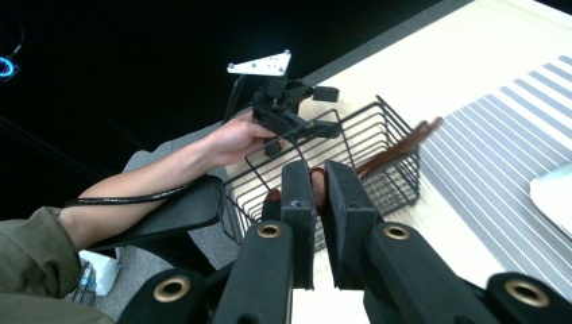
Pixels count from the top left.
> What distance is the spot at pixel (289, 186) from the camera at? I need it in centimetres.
9.0 centimetres
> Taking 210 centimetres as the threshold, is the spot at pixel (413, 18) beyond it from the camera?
no
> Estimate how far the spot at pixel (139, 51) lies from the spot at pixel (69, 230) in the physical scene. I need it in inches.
33.3 inches
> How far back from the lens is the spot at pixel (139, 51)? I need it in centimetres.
107.6 centimetres
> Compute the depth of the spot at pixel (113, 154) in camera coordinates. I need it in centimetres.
137.6 centimetres
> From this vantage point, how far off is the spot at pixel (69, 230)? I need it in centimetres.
43.6 centimetres
